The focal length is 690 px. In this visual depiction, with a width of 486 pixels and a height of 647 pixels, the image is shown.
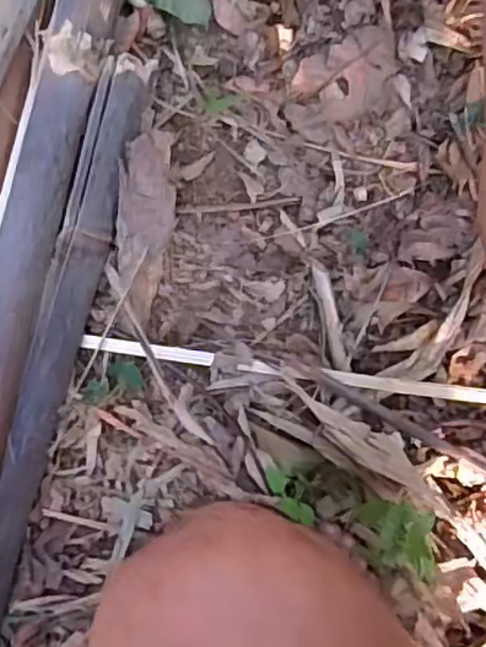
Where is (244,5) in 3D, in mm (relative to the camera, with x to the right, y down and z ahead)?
(2, -266, 558)

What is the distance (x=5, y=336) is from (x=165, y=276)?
0.134 metres

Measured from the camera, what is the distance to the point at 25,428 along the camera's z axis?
528mm

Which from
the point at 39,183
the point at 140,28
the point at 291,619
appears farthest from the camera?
the point at 140,28

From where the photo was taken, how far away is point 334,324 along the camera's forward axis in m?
0.570

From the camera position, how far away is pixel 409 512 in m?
0.524

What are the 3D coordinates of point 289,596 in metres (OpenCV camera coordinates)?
(0.015, 0.088, 0.234)

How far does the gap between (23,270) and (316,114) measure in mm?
273

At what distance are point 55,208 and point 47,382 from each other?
0.133 m

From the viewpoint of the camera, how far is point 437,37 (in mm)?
582

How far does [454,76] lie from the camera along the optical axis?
0.582 metres

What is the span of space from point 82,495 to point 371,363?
0.864ft

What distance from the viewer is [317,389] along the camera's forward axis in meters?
0.562

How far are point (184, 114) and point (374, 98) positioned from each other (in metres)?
0.161

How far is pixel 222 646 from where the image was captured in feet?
0.731

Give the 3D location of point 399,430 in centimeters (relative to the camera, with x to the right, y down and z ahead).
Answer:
(12.4, 8.4, 56.1)

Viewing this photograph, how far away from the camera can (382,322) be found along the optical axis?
57.7 cm

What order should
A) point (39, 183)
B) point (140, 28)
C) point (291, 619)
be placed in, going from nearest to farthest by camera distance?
point (291, 619), point (39, 183), point (140, 28)

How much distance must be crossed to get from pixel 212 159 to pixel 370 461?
0.270m

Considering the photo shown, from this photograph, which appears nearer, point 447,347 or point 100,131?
point 100,131

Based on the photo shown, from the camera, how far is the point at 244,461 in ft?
1.910

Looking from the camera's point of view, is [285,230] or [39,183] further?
[285,230]
